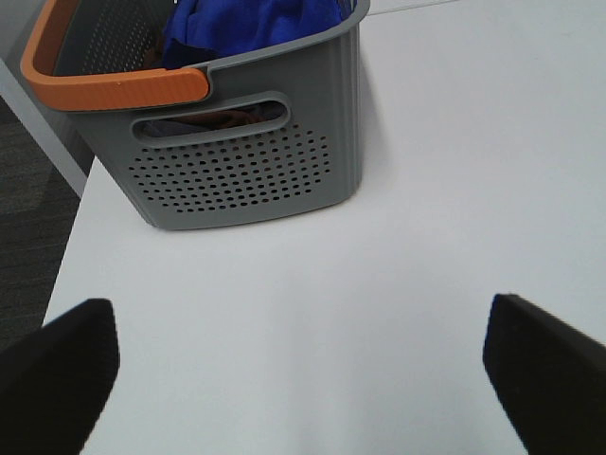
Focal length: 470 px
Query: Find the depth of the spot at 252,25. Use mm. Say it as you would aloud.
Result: five hundred fifty-five millimetres
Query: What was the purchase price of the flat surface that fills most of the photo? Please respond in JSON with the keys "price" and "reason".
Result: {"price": null, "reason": "The price cannot be determined from the photo."}
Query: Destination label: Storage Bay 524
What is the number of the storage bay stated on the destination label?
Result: The storage bay number is 524.
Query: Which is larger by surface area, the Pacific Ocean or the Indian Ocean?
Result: The Pacific Ocean is larger than the Indian Ocean by surface area.
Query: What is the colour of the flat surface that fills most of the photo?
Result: The flat surface is white.
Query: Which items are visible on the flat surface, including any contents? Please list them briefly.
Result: Grey basket with an orange handle, blue cloth
